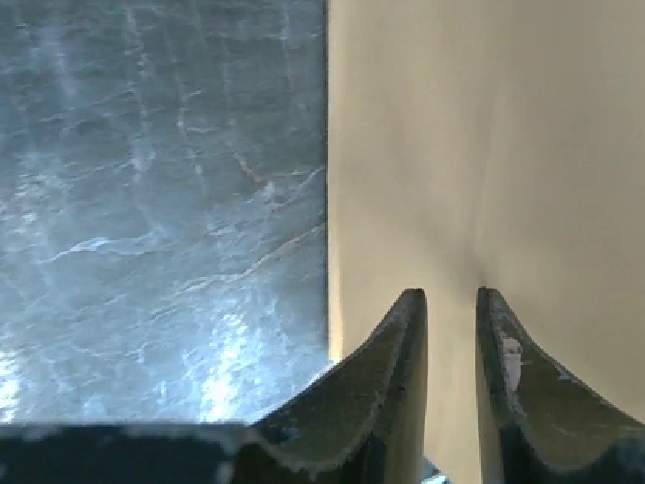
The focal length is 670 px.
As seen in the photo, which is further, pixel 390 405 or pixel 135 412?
pixel 135 412

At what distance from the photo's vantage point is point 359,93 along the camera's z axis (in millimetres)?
174

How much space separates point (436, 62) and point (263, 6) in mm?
41

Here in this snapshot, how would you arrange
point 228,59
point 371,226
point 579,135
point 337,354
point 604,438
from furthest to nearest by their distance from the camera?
1. point 337,354
2. point 371,226
3. point 228,59
4. point 579,135
5. point 604,438

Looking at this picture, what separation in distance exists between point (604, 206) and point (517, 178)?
0.074 ft

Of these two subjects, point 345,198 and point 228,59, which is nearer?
point 228,59

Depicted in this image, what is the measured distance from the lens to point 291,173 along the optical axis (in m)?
0.18

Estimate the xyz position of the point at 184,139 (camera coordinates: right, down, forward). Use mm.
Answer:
(-30, -23, 160)

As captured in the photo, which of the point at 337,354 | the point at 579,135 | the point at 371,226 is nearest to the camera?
the point at 579,135

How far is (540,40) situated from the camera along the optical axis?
13.4cm

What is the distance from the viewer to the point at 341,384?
9.4cm

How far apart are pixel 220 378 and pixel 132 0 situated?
112 mm

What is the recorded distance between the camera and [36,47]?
133mm

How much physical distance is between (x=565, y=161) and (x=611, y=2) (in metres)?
0.03

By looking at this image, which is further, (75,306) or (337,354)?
(337,354)

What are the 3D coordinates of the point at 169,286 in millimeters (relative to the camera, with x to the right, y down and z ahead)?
(-37, 11, 180)

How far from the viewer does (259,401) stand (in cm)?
22.4

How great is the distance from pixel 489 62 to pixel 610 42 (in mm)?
31

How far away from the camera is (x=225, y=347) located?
203 millimetres

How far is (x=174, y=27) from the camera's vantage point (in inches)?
5.71

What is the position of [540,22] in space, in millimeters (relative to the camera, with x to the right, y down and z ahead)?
(45, -46, 132)

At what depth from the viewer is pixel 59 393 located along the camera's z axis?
0.583ft

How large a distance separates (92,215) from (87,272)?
0.048 ft
